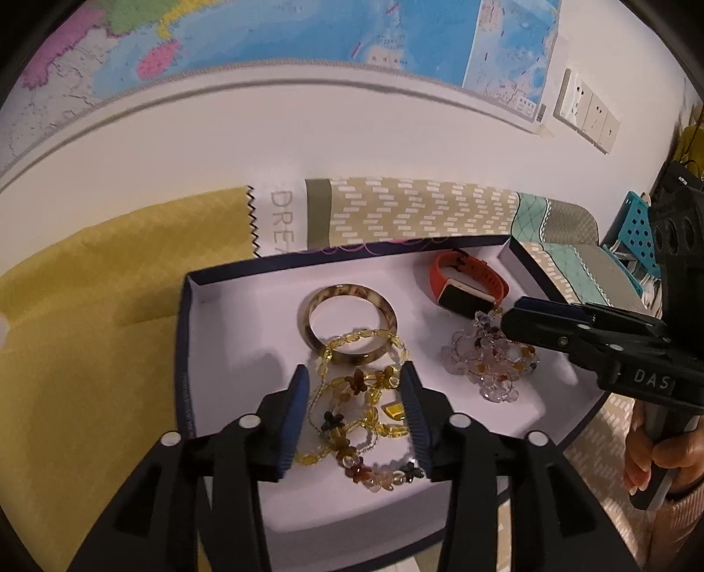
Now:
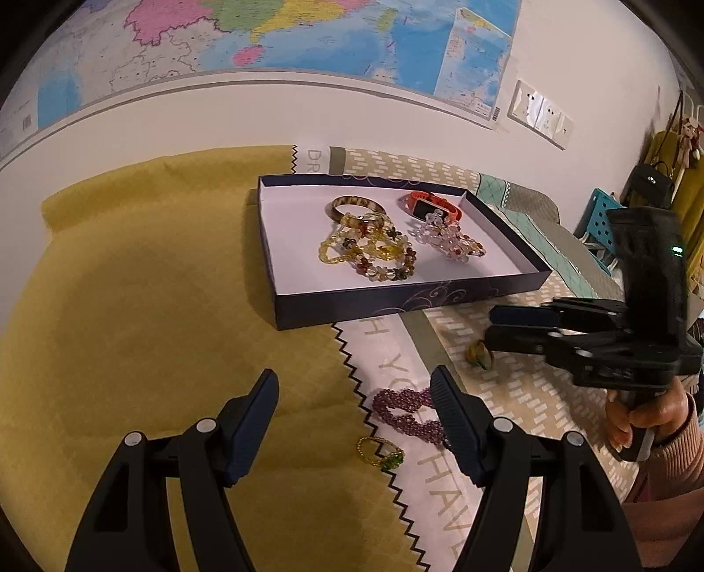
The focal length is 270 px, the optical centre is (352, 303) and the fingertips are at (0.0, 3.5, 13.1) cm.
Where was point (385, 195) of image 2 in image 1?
[394, 269]
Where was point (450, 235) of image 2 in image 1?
[494, 346]
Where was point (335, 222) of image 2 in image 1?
[312, 355]
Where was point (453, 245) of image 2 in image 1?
[498, 369]
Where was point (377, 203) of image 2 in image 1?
[382, 295]
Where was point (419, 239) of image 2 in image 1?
[448, 365]
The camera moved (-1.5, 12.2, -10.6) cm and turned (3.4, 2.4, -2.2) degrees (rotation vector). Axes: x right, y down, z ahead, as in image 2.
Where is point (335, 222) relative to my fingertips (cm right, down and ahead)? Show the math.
Match in image 1: (312, 355)
Lens distortion: small
Corrected for the turn = (312, 355) rotated by (-3.4, -2.4, 2.2) degrees = (297, 370)
Shift in y = 370 - 222 = 148 px
Pixels from centre = 370 - 303 = 67 px
Depth = (focal length * move down - pixels from centre * move ahead) / shift = (270 * 12.2 - 67 * (-10.6)) / 148 = (3294 - (-710.2)) / 148 = 4004.2 / 148 = 27.1 cm
Right of the camera ≈ -1.7 cm
Down from the camera ≈ -8.4 cm
Offset = (right, down, depth) - fingertips = (-1.7, -8.4, 27.1) - (0.0, 3.5, 13.1) = (-1.7, -11.9, 14.0) cm
Between the fingers? no
